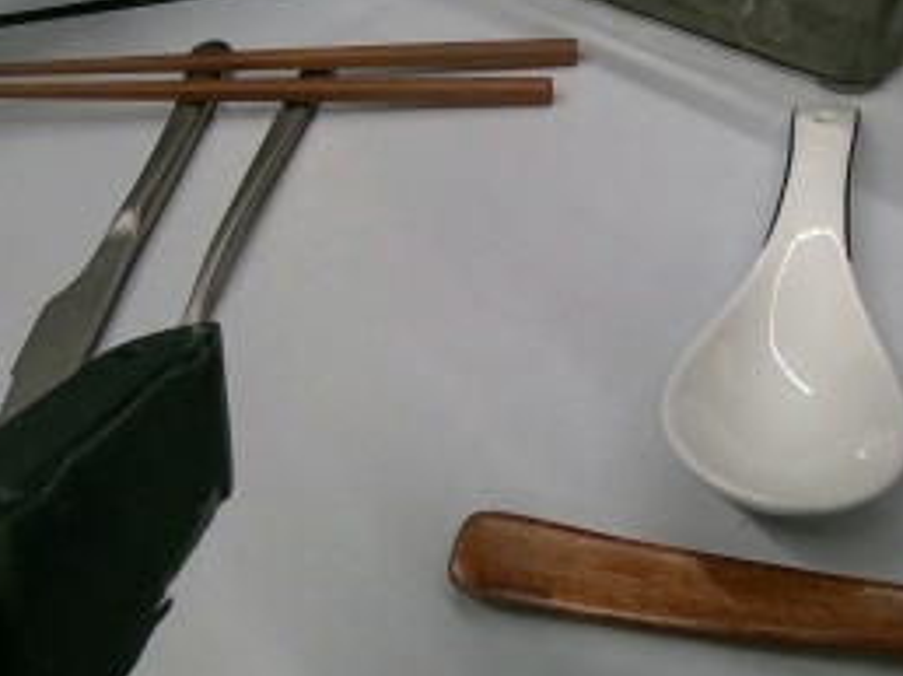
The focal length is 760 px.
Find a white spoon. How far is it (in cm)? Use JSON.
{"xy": [785, 404], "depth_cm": 14.1}
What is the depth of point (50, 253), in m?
0.23
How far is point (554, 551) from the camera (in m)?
0.14
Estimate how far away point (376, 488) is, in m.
0.16
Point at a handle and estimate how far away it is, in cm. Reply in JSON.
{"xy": [533, 562], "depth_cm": 13.5}
